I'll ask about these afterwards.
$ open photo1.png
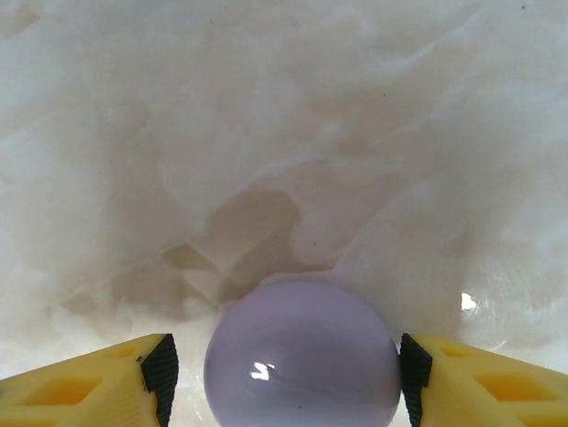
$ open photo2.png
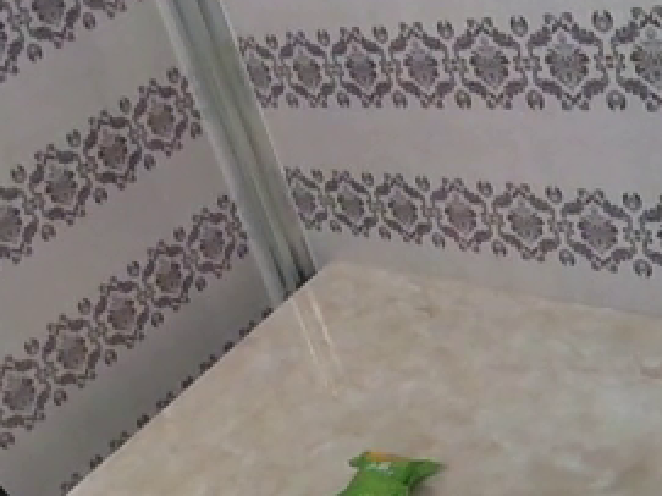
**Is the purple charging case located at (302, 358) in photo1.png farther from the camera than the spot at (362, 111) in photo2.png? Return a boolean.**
False

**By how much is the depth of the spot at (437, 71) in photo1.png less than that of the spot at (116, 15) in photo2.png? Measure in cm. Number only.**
72.9

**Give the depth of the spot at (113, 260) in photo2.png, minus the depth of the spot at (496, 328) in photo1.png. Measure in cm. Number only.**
74.2

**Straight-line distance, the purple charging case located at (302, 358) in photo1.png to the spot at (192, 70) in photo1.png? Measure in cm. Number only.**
7.1

